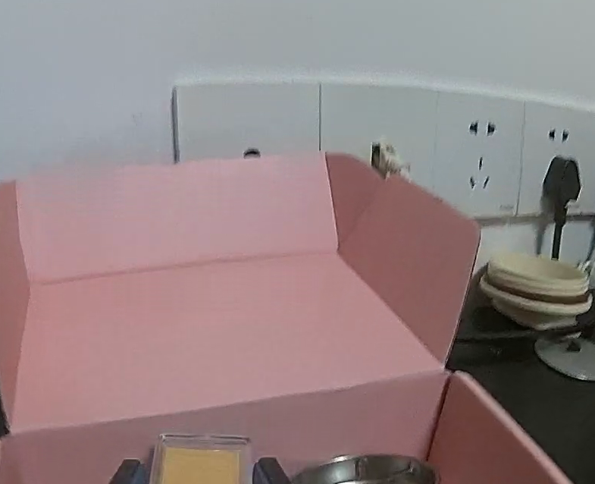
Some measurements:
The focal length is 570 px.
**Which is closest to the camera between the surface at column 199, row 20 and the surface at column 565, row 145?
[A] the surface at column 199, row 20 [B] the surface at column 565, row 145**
A

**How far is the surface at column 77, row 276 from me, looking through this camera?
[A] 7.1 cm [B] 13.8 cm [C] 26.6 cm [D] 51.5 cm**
C

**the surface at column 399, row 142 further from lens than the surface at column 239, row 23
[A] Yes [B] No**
A

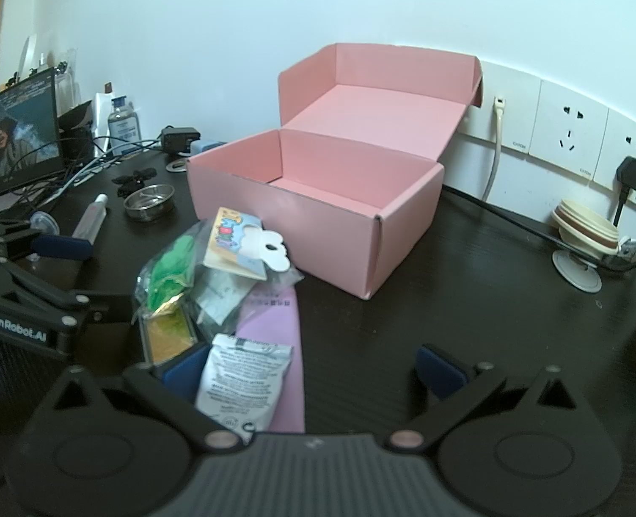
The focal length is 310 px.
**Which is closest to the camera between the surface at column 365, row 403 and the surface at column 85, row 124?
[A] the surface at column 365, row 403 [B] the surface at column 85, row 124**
A

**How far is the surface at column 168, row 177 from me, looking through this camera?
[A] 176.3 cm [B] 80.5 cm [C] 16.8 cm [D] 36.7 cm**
D

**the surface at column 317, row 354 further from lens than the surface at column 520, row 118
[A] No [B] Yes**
A

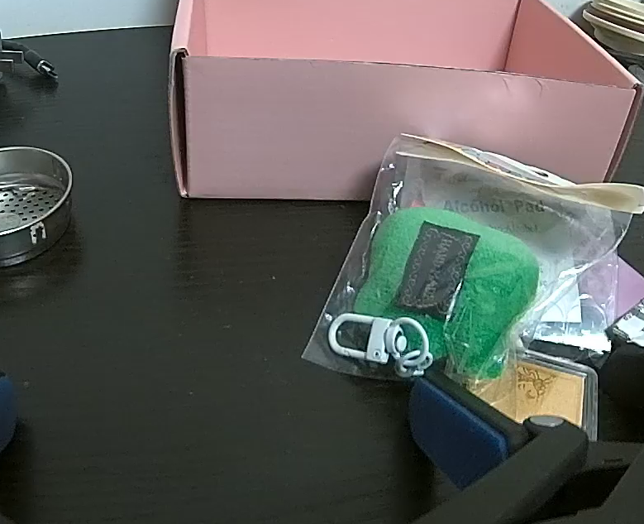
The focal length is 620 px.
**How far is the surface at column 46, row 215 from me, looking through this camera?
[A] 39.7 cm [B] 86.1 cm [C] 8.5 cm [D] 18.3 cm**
D

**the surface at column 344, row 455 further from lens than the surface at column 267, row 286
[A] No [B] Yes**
A

